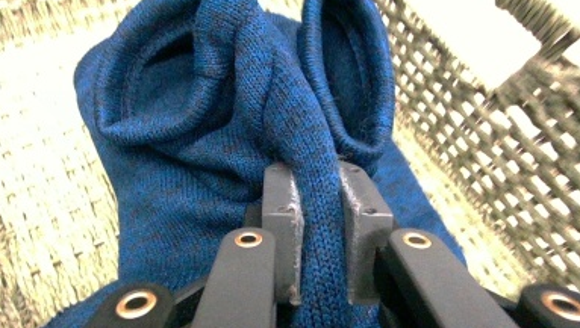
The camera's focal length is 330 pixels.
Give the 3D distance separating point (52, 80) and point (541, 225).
approx. 0.311 meters

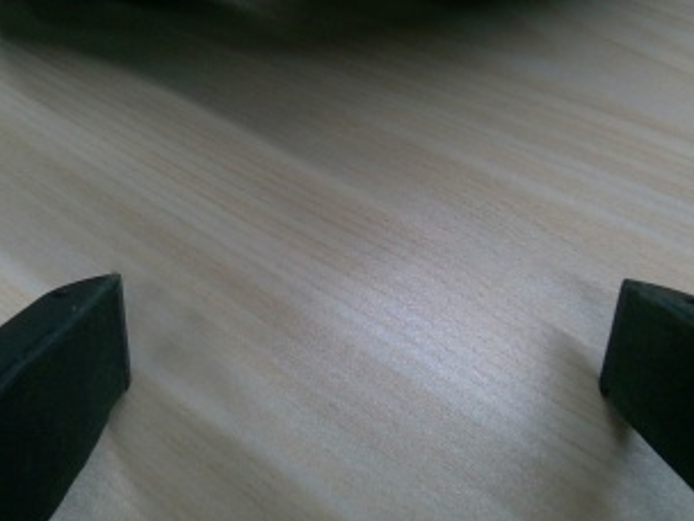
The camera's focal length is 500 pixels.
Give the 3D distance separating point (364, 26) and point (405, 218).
approx. 0.065 meters

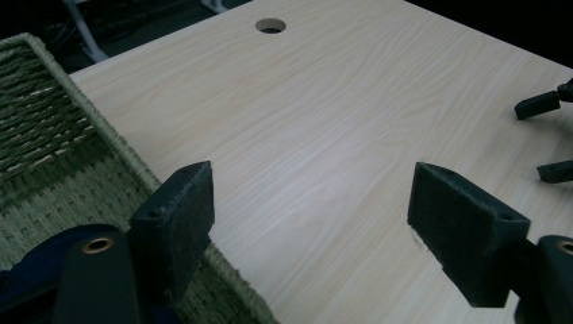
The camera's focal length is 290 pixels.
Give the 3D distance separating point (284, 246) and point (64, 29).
approx. 1.832 meters

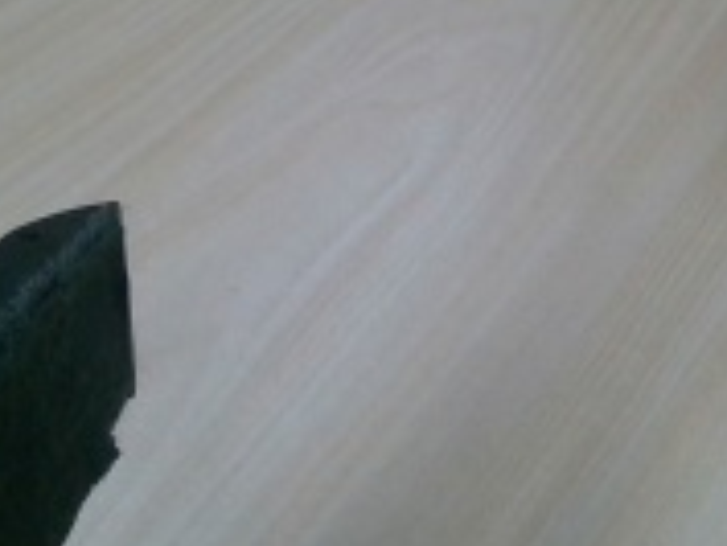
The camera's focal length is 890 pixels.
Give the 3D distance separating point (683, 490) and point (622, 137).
approx. 0.103 meters

